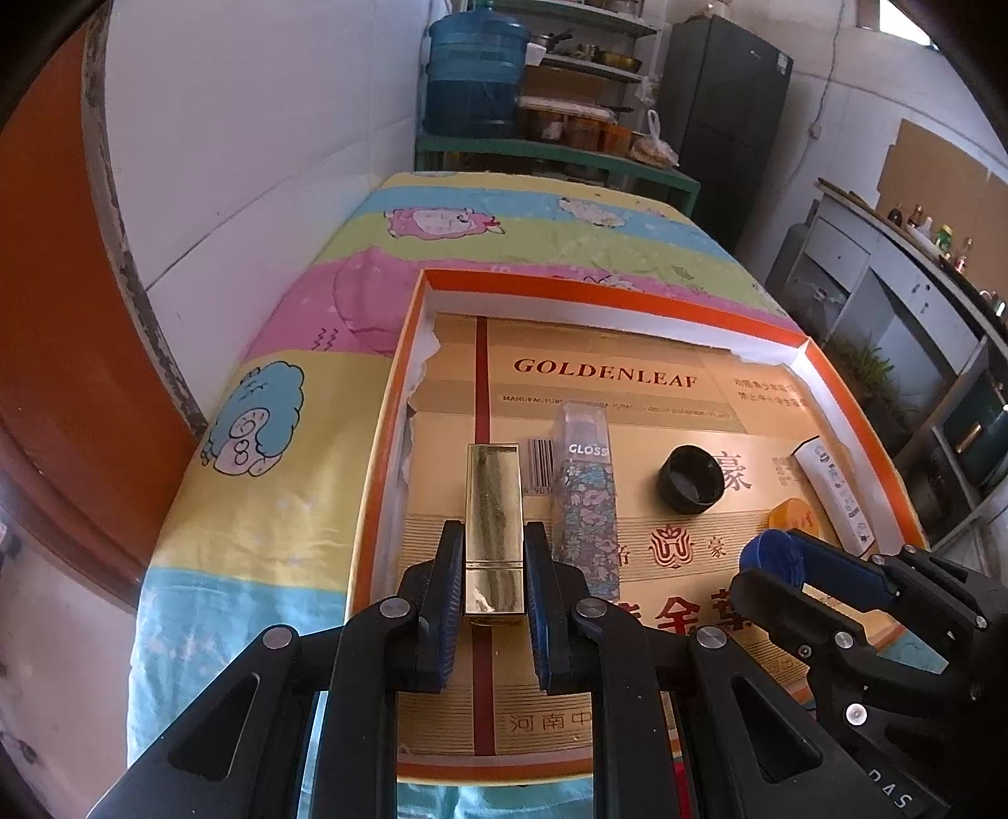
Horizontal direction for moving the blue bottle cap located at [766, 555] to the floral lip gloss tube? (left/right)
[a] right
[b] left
b
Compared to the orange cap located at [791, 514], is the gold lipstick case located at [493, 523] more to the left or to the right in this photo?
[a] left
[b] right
a
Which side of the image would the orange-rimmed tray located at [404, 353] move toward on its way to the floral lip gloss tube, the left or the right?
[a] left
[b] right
b
